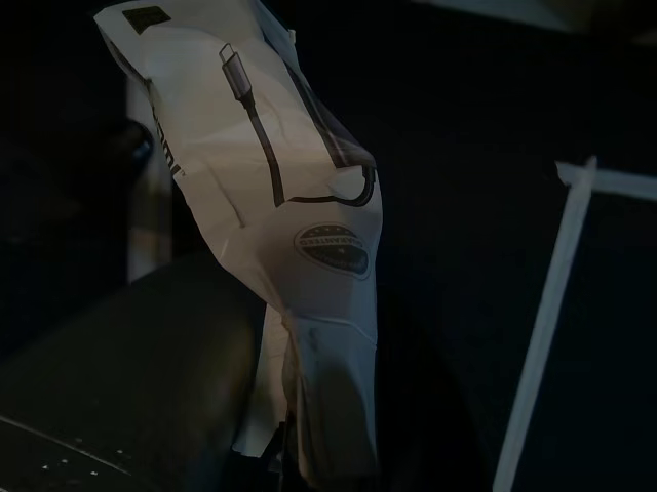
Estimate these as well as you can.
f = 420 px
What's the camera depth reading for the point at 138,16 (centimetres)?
12.3 centimetres
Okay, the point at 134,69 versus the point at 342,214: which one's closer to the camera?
The point at 342,214
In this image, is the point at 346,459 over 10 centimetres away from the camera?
No
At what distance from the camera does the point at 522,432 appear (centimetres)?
69.4 centimetres
